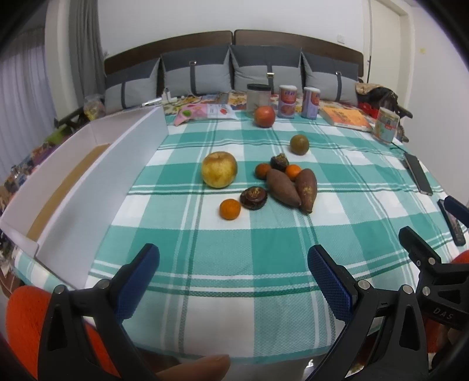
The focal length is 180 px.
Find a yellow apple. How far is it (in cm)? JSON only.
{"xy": [219, 166], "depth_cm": 29.5}
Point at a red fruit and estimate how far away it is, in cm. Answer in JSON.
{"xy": [264, 114], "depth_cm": 48.7}
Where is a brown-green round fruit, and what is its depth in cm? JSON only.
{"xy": [298, 143], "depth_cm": 38.4}
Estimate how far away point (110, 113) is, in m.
1.211
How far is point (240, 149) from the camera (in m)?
0.426
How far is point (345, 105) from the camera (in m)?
1.170
